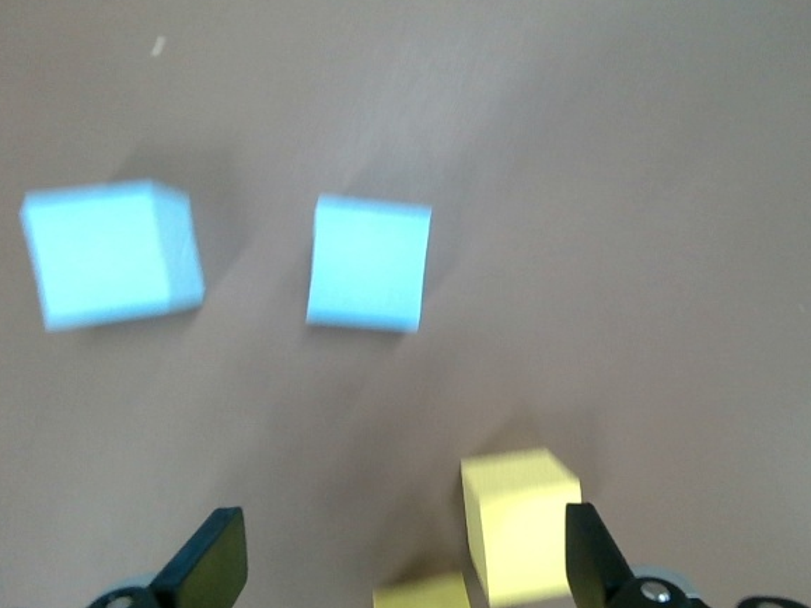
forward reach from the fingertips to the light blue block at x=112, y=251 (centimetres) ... 11.6
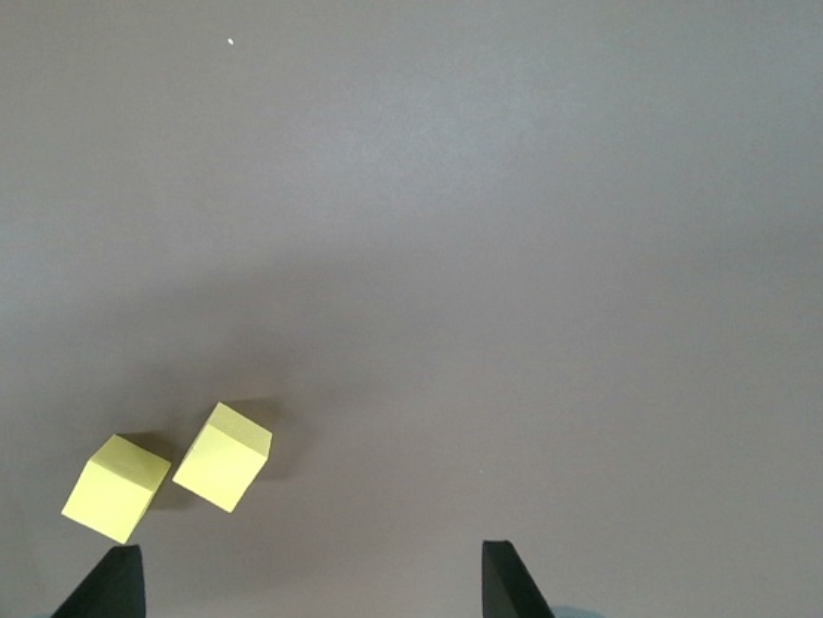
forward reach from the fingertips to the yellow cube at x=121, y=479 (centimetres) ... 32.9
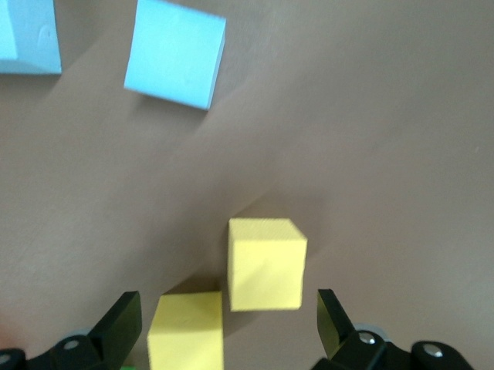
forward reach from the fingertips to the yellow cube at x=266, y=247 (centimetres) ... 7.9
